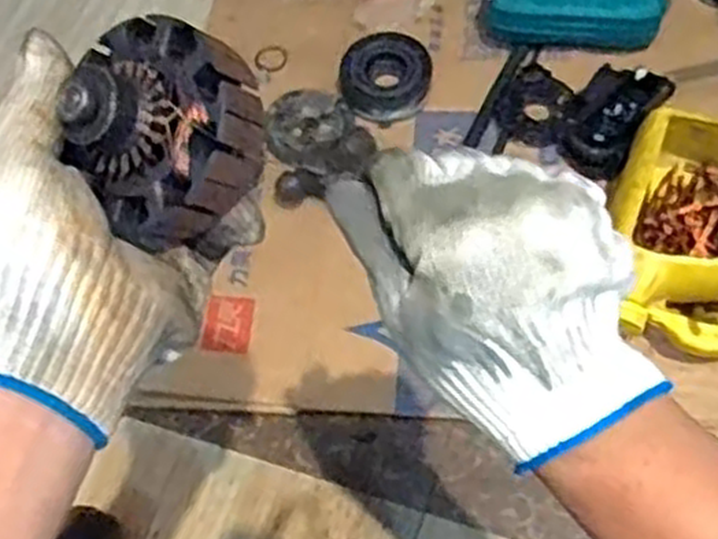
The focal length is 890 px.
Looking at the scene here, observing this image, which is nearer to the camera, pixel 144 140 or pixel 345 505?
pixel 144 140

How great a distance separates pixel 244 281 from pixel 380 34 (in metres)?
0.344

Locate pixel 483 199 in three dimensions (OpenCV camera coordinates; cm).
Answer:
(4.4, -2.5, 31.4)

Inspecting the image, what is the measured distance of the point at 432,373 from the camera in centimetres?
32.8

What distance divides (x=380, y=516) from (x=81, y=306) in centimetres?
58.0

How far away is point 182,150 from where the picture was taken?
1.042ft

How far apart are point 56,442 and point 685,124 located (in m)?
0.730

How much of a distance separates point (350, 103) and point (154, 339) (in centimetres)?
75.7

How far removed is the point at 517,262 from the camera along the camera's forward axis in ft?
1.012

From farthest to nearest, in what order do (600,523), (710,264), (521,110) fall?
(521,110), (710,264), (600,523)

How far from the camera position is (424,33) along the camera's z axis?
3.595ft

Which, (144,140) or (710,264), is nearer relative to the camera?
(144,140)

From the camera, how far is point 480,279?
30.8 cm

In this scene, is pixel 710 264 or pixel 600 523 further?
pixel 710 264

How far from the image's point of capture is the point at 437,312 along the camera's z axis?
317 millimetres

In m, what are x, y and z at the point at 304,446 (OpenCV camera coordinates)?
(-0.052, 0.172, 0.861)

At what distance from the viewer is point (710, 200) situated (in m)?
0.898

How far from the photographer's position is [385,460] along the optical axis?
84.5cm

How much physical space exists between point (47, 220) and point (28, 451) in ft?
0.254

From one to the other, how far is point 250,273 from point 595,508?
2.199ft

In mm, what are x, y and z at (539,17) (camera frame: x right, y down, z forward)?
(208, -289, 1024)

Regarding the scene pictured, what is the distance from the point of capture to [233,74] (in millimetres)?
324

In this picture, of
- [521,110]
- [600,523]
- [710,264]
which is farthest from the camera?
[521,110]
